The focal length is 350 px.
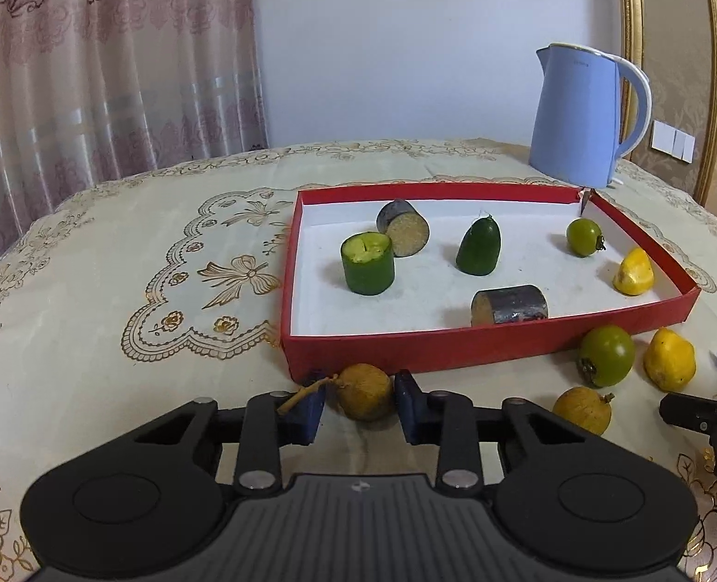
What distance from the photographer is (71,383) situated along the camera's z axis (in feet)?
0.529

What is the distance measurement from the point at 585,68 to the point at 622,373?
1.536 feet

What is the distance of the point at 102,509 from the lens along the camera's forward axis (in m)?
0.040

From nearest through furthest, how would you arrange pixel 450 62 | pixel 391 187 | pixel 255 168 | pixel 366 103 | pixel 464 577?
pixel 464 577, pixel 391 187, pixel 255 168, pixel 450 62, pixel 366 103

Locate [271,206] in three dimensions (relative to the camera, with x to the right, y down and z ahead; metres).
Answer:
(-0.094, -0.091, 0.358)

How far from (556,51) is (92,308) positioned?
0.663 metres

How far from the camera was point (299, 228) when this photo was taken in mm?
262

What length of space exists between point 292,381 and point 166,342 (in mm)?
92

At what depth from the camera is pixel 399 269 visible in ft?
0.818

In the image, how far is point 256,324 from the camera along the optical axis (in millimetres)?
208

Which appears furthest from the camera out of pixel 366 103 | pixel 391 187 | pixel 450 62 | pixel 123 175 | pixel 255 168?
pixel 366 103

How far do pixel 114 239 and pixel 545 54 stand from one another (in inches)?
26.33

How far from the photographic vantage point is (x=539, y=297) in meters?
0.168

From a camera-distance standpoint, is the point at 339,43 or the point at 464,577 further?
the point at 339,43

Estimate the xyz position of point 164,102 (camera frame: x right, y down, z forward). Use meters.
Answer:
(-0.551, -0.537, 0.765)

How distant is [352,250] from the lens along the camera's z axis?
214 mm

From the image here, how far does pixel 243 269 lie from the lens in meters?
0.259

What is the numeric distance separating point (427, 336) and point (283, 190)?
0.991 ft

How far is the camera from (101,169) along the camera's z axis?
26.55 inches

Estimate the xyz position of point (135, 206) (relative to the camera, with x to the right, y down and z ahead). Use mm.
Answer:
(-307, -118, 397)

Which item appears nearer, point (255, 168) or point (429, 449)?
point (429, 449)

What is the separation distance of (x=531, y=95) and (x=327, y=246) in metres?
1.092
